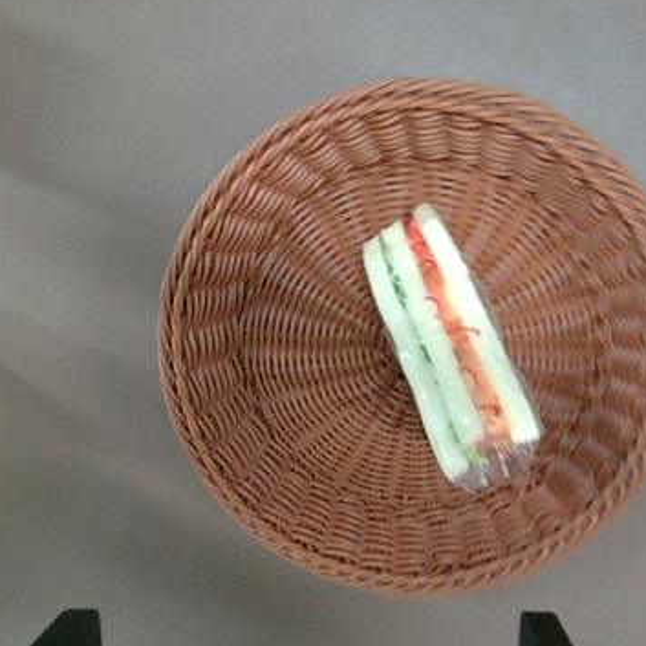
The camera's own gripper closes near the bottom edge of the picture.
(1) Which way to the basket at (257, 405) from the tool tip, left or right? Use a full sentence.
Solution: For alignment with the basket, the direction of travel is left.
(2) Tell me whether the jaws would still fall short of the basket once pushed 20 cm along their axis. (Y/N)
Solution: Y
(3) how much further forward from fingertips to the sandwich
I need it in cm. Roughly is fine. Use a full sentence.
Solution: The axial distance from the jaws to the sandwich is 20 cm.
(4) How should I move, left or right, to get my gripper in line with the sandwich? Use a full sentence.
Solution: To reach the sandwich, the hand has to go right.
